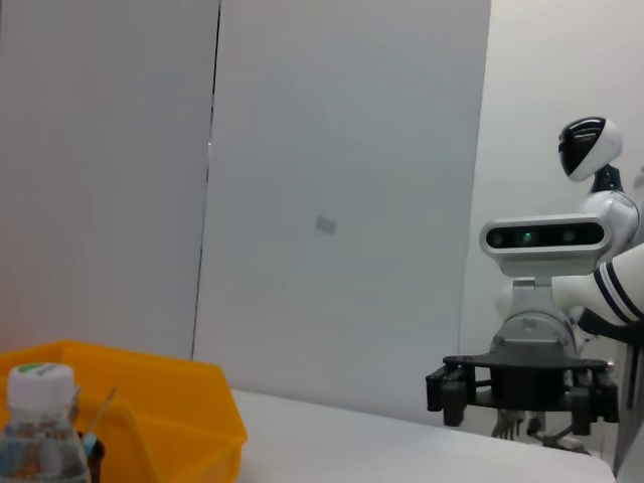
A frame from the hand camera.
Prompt: the camera and point (317,374) more than 1.2 metres apart?
Response: no

Prompt: Estimate the camera's range to the trash can seen at (170,403). Use metres. Leave out the unit.
Response: 0.59

Prompt: How much distance separates the camera from point (633,440) in metres? Leave out the unit.
Response: 1.83

Prompt: What distance separates the trash can seen at (170,403) from point (499,196) in metres? Leave out the unit.
Response: 2.13

Prompt: Guess how far point (513,137) is from the lens. Use metres. Leave out the unit.
Response: 2.49

Prompt: If you measured straight from point (480,309) to point (594,50) with a ruler, what would you get in metres? Leave out the unit.
Response: 1.17

Prompt: From where the camera is, is point (499,196) the more distant one compared to point (201,292)?
Response: yes

Prompt: Give me the depth of point (480,309). Use metres. Leave out the unit.
Response: 2.43

